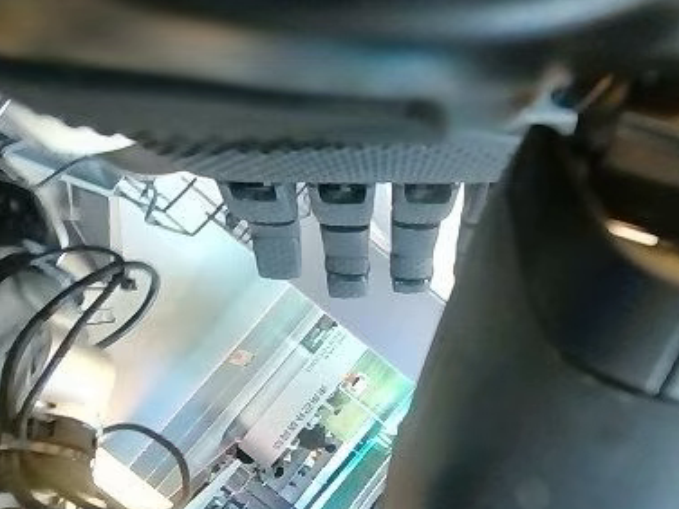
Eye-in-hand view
Query: How far back from the lens is point x=318, y=136, in inches?
Result: ~2.6 inches
Query: what is distance of point x=497, y=343 to the camera
In inches, please.
Result: ~2.0 inches
Query: What is the distance between the camera and point x=47, y=466, in inches?
Result: ~13.9 inches
Query: Can you tell me whether point x=405, y=462 or point x=53, y=282 is closer to the camera?
Result: point x=405, y=462
